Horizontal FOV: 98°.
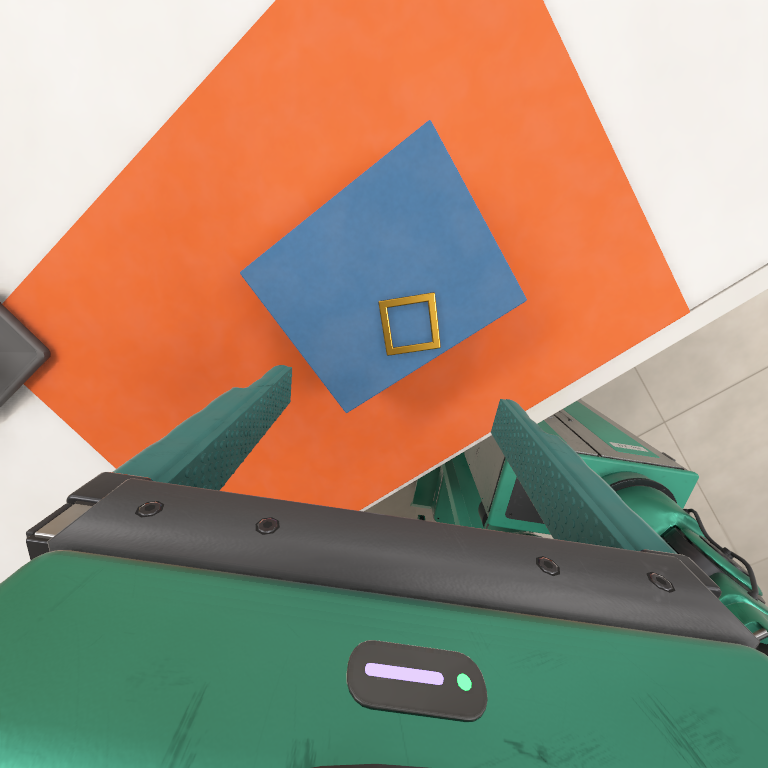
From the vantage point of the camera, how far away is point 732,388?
141.1 cm

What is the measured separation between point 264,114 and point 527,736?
0.530 meters

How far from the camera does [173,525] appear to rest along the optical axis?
0.065m

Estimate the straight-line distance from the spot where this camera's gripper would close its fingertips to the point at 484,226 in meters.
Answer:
0.200

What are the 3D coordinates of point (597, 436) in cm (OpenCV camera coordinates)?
(52.2, 12.8, 81.2)

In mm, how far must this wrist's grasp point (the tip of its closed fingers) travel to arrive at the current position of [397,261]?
167

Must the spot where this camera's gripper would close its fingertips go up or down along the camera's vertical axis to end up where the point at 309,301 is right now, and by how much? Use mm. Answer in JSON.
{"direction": "up", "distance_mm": 93}

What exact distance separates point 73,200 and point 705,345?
1.961m

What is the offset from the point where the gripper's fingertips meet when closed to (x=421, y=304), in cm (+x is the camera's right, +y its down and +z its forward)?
(3.1, -8.9, 11.9)

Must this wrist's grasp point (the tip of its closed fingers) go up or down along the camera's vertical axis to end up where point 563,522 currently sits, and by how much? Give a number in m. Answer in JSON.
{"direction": "down", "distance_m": 0.041}

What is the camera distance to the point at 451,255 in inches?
12.28

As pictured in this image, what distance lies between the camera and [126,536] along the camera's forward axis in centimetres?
6.1

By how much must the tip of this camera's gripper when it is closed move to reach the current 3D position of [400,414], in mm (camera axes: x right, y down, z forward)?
(19, 36, 298)

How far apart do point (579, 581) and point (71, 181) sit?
2.138 ft

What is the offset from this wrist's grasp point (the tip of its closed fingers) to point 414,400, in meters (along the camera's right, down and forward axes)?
(0.040, 0.014, 0.289)

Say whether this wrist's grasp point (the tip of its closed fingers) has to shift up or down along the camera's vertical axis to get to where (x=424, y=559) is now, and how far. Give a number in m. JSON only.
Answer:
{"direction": "down", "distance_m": 0.025}

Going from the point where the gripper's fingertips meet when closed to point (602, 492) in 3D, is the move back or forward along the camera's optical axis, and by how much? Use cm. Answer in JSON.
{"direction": "back", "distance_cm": 8.9}

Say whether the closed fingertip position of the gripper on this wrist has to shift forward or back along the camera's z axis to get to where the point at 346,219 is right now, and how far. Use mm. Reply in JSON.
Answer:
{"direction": "forward", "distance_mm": 98}

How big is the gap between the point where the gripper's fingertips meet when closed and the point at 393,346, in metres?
0.142

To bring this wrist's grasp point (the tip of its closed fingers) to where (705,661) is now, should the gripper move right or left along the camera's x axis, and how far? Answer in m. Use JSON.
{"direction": "right", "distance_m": 0.046}
